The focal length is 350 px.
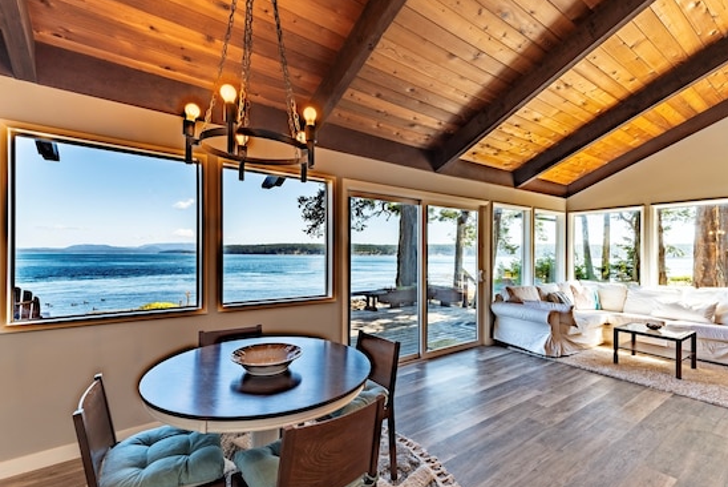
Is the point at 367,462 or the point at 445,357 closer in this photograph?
the point at 367,462

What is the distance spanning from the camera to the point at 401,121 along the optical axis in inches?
153

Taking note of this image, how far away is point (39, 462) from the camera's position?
7.49 feet

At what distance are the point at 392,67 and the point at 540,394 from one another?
3.34 meters

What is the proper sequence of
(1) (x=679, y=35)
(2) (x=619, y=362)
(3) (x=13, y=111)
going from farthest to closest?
(2) (x=619, y=362) → (1) (x=679, y=35) → (3) (x=13, y=111)

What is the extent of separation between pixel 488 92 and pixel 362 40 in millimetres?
1708

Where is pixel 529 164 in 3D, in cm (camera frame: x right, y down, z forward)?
(258, -122, 549)

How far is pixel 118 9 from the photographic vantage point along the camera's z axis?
2.35 m

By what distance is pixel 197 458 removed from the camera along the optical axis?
1.46m

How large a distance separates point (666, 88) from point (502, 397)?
384 cm

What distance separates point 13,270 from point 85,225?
1.56 ft

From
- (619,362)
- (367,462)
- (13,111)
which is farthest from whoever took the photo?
(619,362)

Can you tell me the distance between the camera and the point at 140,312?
2700 millimetres

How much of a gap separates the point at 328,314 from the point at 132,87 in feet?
8.21

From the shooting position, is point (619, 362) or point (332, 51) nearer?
point (332, 51)

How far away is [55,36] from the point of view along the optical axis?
2382 mm

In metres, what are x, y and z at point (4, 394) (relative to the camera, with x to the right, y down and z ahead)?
(-2.23, 0.94, 2.22)

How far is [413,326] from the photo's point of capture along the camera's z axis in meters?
4.54

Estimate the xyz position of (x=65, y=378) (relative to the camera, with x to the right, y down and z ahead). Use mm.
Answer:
(-1989, 906, 2387)

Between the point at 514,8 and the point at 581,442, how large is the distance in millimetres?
3337

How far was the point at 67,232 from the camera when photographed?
252 centimetres

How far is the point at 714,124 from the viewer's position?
494 centimetres

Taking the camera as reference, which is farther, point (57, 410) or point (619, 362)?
point (619, 362)
